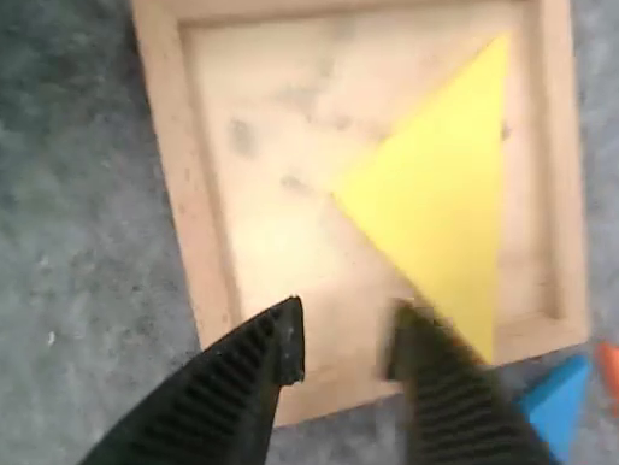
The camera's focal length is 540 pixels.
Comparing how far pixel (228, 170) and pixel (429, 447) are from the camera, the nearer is pixel (429, 447).
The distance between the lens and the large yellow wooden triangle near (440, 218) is 15.7 centimeters.
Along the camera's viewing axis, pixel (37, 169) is 14.2 centimeters out.
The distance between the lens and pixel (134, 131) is 14.5 centimeters.
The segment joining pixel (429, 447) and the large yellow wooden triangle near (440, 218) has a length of 8.4 centimeters.
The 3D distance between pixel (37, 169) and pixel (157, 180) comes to 2.8 centimeters.
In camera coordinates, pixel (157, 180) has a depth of 14.8 centimeters.
